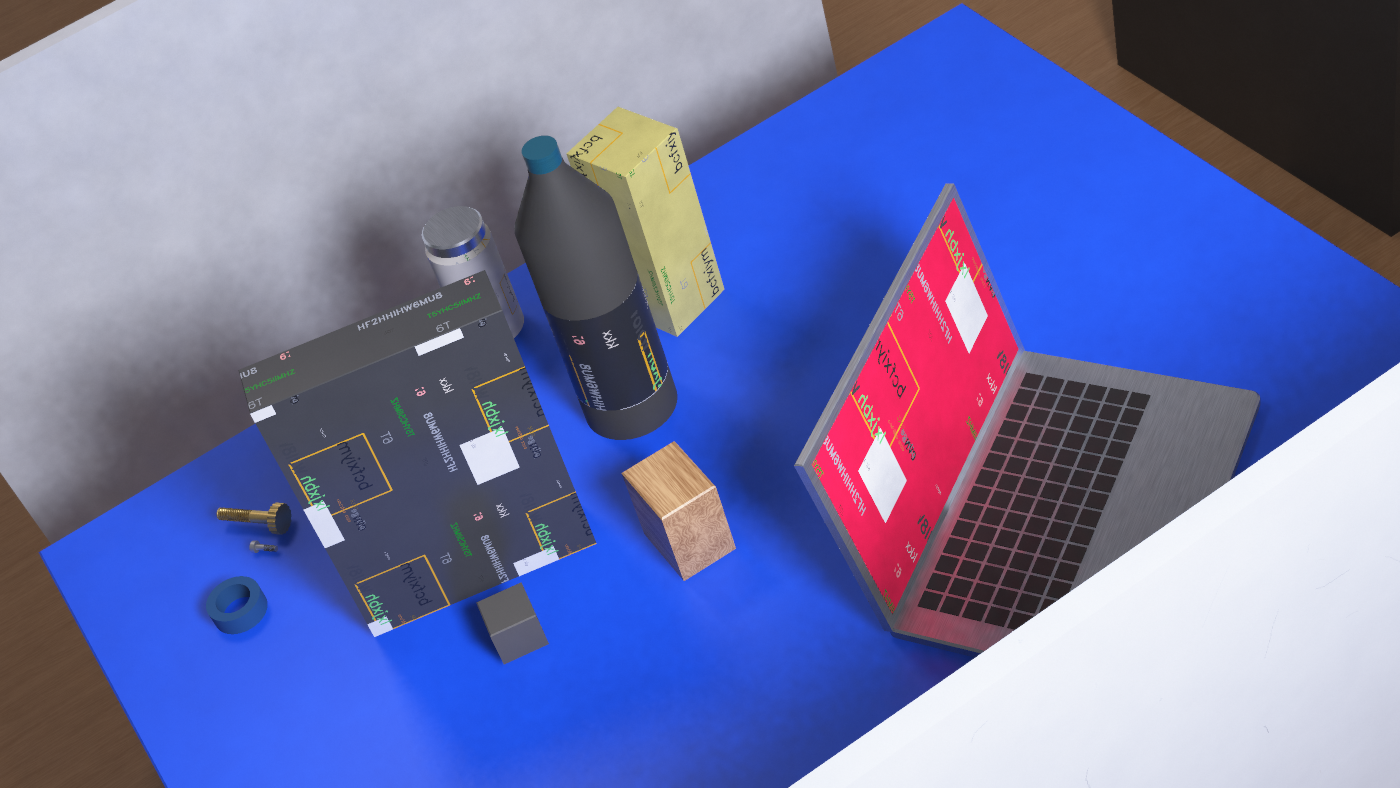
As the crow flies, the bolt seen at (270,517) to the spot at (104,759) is 0.88 m.
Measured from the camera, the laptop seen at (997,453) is 1.72 m away.
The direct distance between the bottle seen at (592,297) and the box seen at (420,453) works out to 0.21 m.
